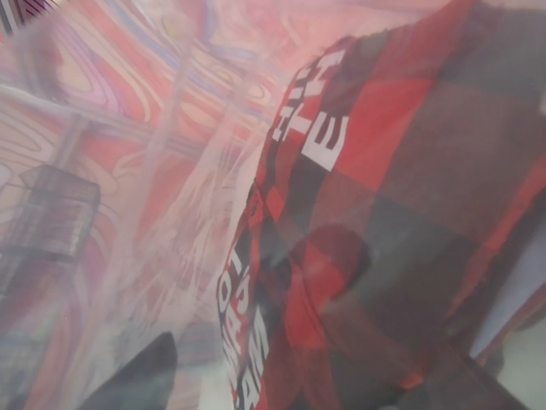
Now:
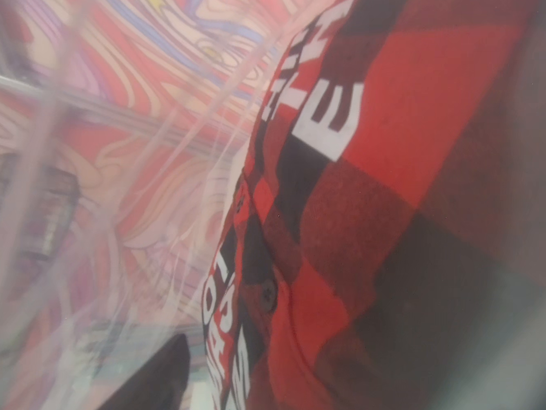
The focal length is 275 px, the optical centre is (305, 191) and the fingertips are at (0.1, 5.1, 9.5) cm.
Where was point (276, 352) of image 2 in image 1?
[292, 316]
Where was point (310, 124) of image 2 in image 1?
[313, 145]
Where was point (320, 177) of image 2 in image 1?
[322, 184]
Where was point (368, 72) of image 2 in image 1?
[351, 109]
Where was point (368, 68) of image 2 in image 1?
[352, 106]
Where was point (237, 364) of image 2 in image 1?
[253, 338]
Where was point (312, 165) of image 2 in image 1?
[315, 175]
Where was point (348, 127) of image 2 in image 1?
[338, 146]
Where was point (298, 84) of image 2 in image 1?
[304, 114]
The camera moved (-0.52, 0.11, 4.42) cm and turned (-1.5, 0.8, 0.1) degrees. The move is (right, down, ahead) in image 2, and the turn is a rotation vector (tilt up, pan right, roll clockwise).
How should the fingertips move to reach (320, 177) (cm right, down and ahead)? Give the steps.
Same point in image 1: (322, 184)
Lens distortion: small
Corrected for the turn = (322, 184) rotated by (1.5, -0.8, -0.1) degrees = (318, 177)
Disparity in x = 318 - 320 = -2 px, too small to triangulate
Depth by eye ≈ 10.4 cm
Right of the camera = (x - centre x) * depth / focal length = (320 - 305) * 10.4 / 275 = 0.6 cm
Down from the camera = (y - centre y) * depth / focal length = (177 - 191) * 10.4 / 275 = -0.5 cm
From the fingertips = (right, down, depth) - fingertips = (0.6, -0.5, 10.4) - (0.1, 5.1, 9.5) = (0.5, -5.6, 0.9) cm
Between the fingers? no
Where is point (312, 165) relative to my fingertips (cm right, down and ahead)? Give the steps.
Same point in image 1: (315, 175)
Lens distortion: small
Corrected for the turn = (315, 175) rotated by (1.5, -0.8, -0.1) degrees = (311, 168)
Disparity in y = 168 - 165 = 3 px, too small to triangulate
Depth by eye ≈ 11.2 cm
Right of the camera = (x - centre x) * depth / focal length = (312 - 305) * 11.2 / 275 = 0.3 cm
Down from the camera = (y - centre y) * depth / focal length = (165 - 191) * 11.2 / 275 = -1.1 cm
From the fingertips = (right, down, depth) - fingertips = (0.3, -1.1, 11.2) - (0.1, 5.1, 9.5) = (0.2, -6.2, 1.7) cm
Between the fingers? no
